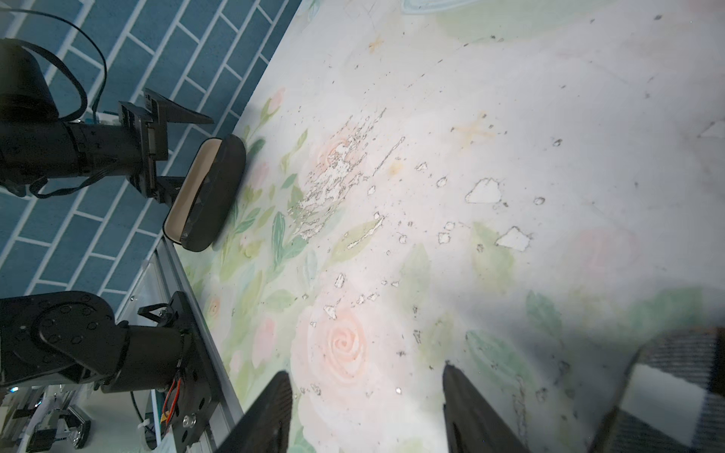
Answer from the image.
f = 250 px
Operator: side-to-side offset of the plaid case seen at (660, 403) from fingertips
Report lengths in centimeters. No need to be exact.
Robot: 12 cm to the right
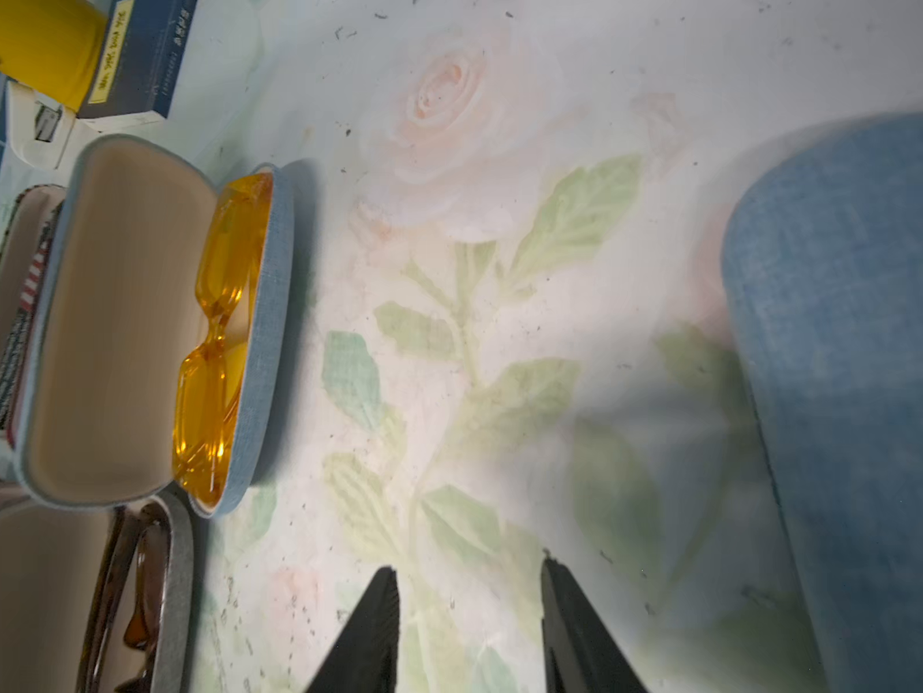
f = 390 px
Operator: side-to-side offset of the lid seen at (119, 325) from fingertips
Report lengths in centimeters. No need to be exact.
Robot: 16 cm to the left
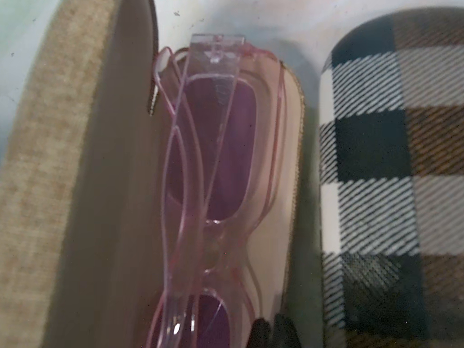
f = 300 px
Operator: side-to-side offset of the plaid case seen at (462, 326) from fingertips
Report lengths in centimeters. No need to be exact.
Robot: 4 cm to the right
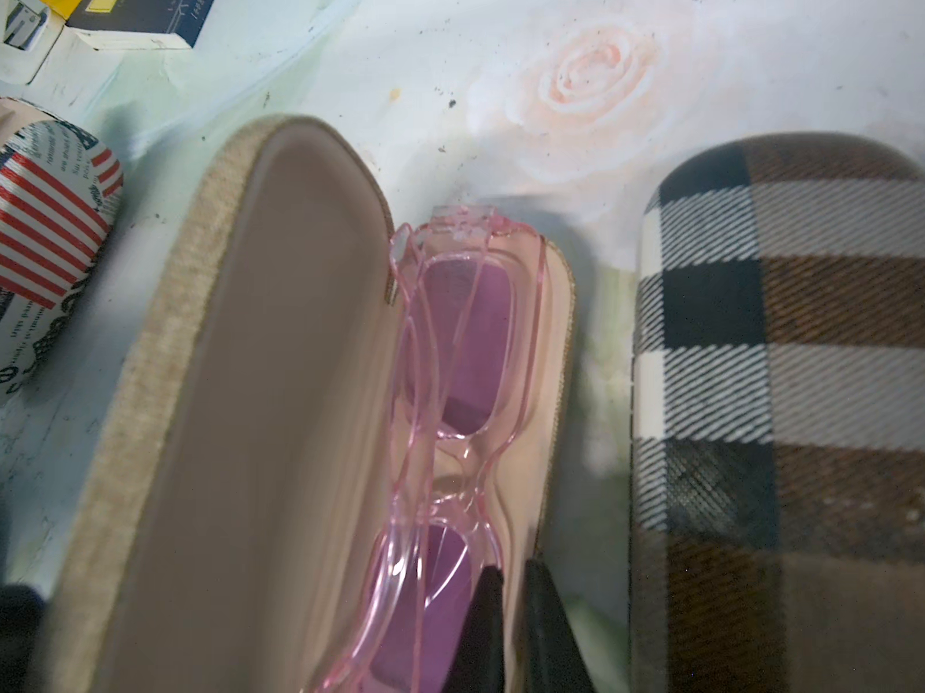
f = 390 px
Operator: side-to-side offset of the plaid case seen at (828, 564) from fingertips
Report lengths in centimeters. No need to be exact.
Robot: 5 cm to the right
